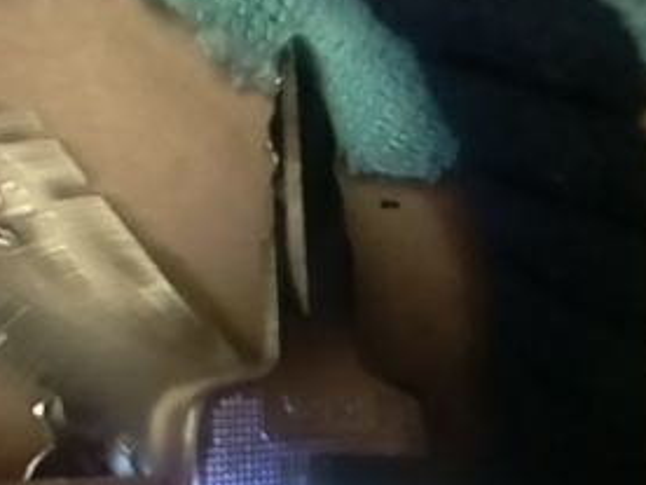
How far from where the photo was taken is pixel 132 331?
0.241 ft

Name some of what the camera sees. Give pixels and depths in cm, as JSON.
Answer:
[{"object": "silver keys", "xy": [55, 270], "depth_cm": 7.1}]

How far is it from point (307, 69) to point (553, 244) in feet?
0.088

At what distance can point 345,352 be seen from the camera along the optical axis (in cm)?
7.3

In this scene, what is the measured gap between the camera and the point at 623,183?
67 millimetres

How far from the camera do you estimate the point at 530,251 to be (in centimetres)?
7.3

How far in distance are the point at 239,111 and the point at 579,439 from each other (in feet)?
0.146

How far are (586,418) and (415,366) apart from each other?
1.6 cm

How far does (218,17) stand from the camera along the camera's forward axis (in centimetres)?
6.9

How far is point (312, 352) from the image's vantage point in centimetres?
7.3

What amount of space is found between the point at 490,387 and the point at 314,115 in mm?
32

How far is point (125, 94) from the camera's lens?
71 mm

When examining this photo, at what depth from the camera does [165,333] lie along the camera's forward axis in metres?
0.074

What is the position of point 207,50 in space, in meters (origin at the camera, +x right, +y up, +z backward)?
(-0.011, 0.018, -0.072)

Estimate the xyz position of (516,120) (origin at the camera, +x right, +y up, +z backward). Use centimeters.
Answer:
(1.6, 1.0, -6.7)
